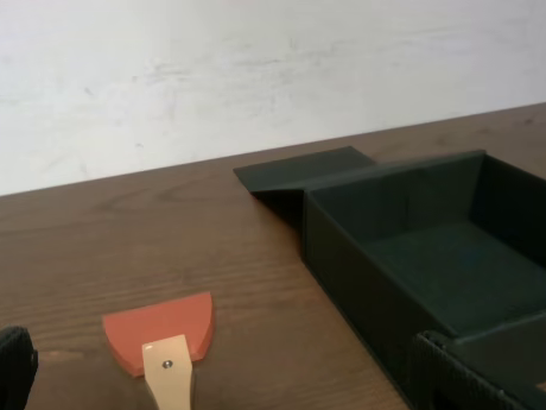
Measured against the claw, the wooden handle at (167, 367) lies left.
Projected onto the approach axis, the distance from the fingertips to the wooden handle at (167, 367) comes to 5.0 inches.
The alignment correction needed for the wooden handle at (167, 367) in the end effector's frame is 1.5 inches left and 5.7 inches down.
